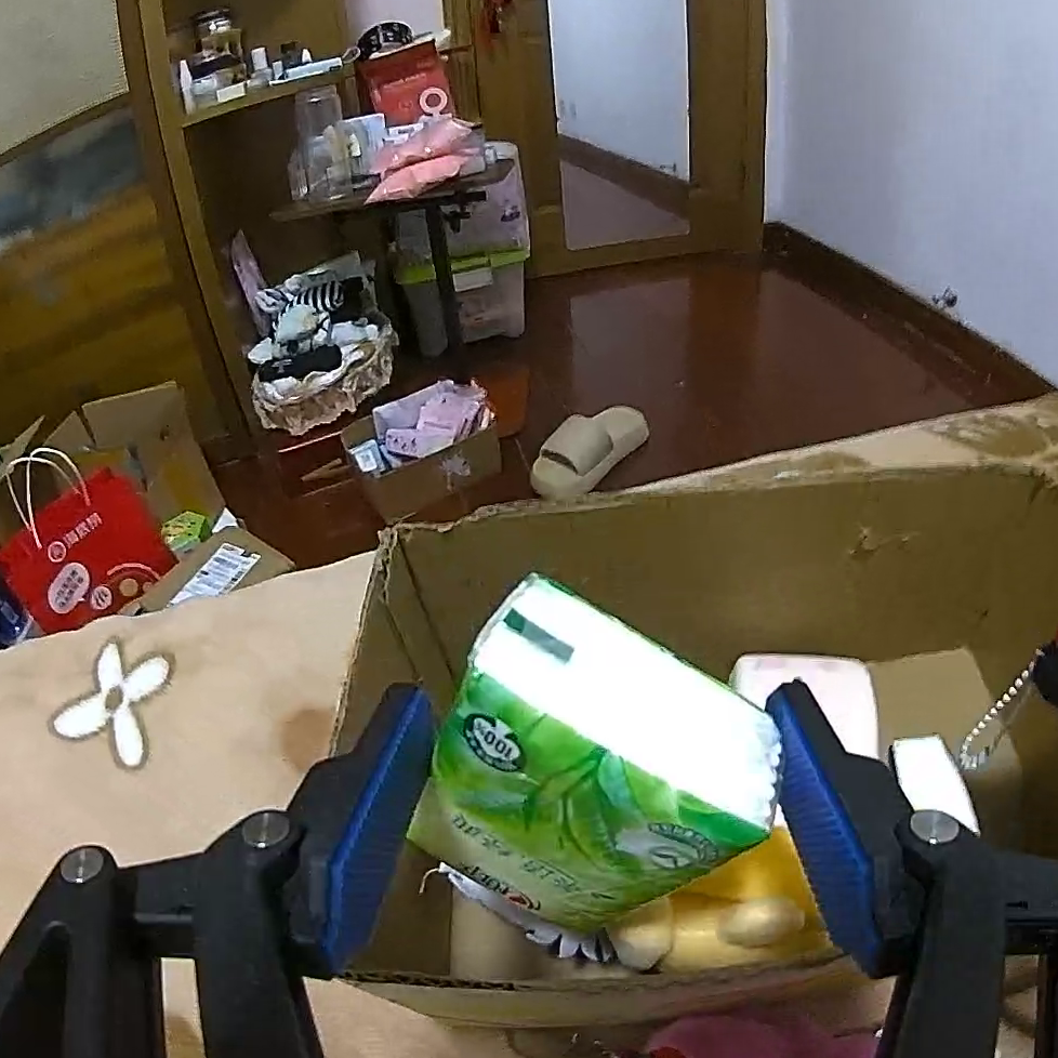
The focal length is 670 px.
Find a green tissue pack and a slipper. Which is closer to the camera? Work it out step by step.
Green tissue pack: at (596, 772), depth ≈ 9.3 cm
Slipper: at (587, 447), depth ≈ 106.6 cm
Depths: 9.3 < 106.6
Answer: green tissue pack
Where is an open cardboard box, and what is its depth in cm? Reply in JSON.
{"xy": [716, 544], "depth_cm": 22.6}
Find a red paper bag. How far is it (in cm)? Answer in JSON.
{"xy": [77, 556], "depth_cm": 68.0}
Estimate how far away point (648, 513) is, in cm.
21.6
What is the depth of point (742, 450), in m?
1.22
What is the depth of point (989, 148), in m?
1.09
